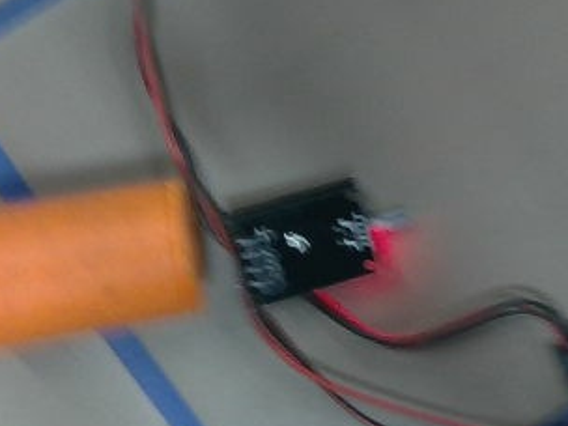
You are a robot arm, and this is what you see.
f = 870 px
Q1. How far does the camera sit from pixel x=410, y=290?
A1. Roughly 33.1 centimetres.

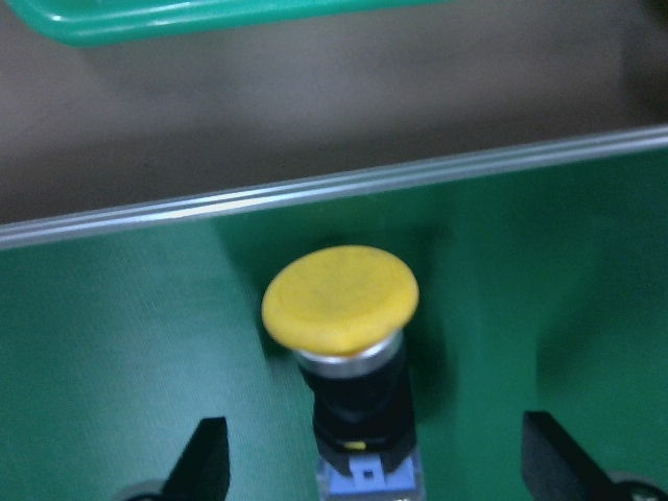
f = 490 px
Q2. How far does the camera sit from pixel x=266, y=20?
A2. Roughly 16.7 centimetres.

